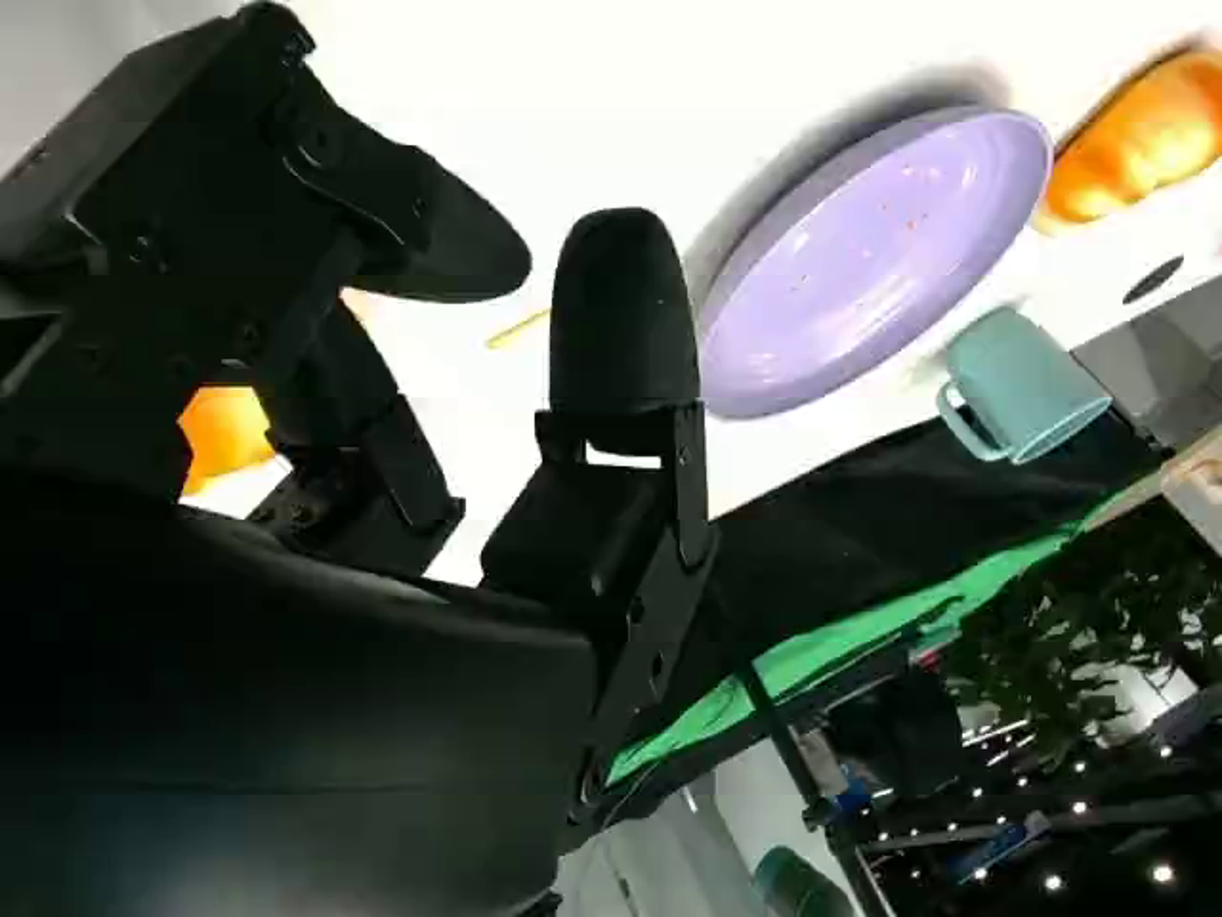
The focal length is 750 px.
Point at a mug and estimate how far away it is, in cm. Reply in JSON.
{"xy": [1028, 392], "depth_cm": 51.4}
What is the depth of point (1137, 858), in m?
4.88
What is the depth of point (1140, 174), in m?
0.37
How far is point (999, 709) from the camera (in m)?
4.02
